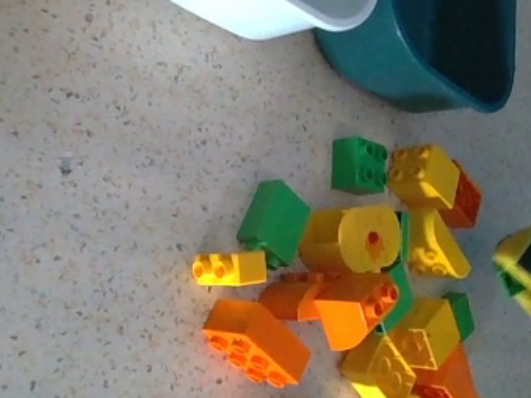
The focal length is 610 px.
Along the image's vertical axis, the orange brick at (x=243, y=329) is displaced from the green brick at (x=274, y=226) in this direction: down.
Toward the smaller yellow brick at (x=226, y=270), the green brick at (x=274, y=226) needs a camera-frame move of 2.7 cm to the left, 2.0 cm down and 4.1 cm back.
